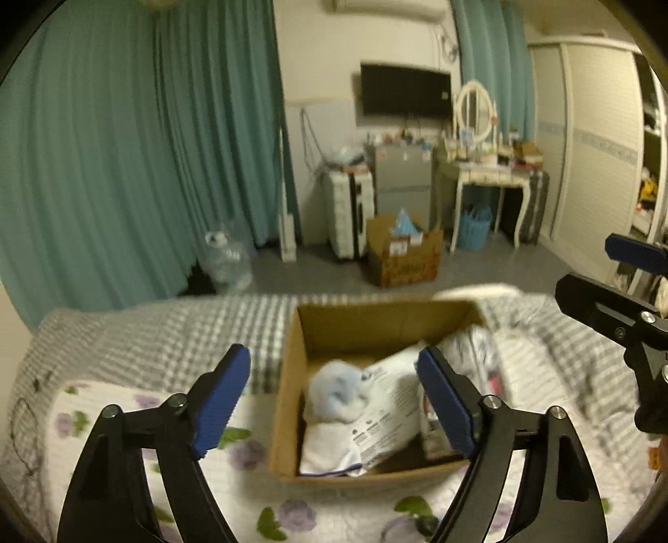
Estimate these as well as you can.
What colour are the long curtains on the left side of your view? Teal
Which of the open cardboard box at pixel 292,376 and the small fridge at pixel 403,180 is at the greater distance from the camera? the small fridge
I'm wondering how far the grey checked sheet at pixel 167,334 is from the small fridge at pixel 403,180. approximately 1.52 m
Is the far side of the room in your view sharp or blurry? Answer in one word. Blurry
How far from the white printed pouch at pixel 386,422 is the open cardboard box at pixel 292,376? approximately 0.11 m
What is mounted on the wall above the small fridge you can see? A black flat-screen TV
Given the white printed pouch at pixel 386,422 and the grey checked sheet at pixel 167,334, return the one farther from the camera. the grey checked sheet
